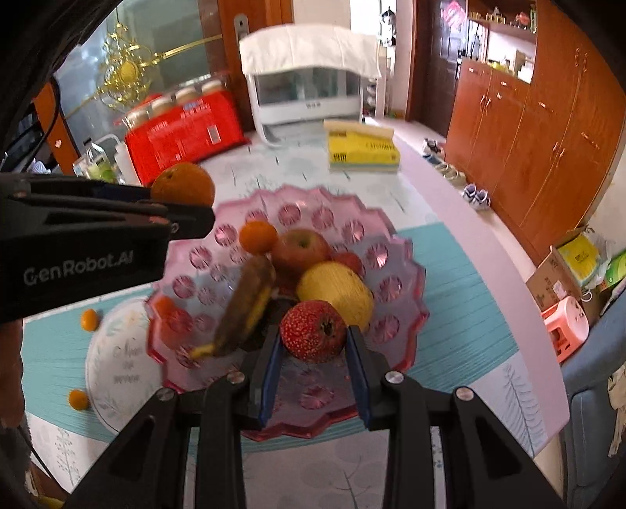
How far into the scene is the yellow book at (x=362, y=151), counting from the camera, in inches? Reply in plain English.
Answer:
The distance between the lens and the yellow book at (x=362, y=151) is 15.4 in.
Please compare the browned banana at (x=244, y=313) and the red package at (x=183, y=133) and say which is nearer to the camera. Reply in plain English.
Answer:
From the camera's viewpoint, the closer of the browned banana at (x=244, y=313) and the red package at (x=183, y=133) is the browned banana.
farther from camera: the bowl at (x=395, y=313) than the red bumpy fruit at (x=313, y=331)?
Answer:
Yes.
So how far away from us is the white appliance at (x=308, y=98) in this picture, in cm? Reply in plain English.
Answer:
The camera sees the white appliance at (x=308, y=98) at a depth of 42.4 cm.
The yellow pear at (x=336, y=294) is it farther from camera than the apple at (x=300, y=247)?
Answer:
No.
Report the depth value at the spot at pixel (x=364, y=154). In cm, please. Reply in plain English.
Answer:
The spot at pixel (x=364, y=154) lies at roughly 39.7 cm from the camera.
